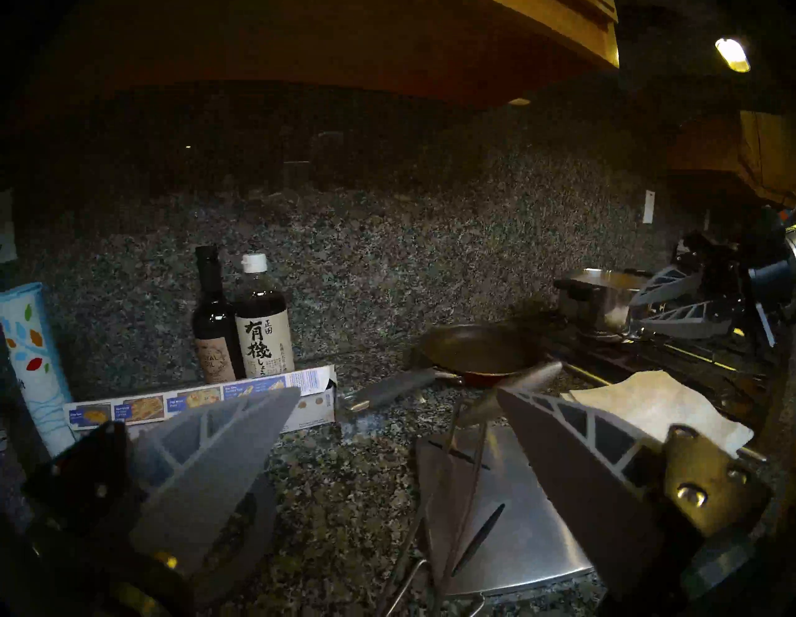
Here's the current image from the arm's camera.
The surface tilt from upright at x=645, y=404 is 85 deg.
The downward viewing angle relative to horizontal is 17 deg.
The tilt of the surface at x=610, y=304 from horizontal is 77 deg.
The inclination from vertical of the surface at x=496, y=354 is 87 deg.
